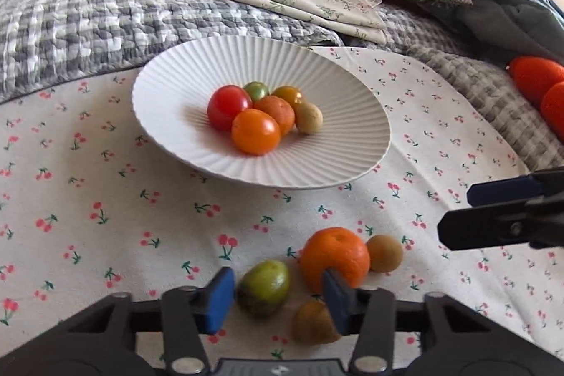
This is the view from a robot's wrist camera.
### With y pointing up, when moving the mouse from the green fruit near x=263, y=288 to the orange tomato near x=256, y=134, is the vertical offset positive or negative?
positive

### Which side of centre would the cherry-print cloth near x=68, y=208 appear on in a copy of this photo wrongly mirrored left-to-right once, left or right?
right

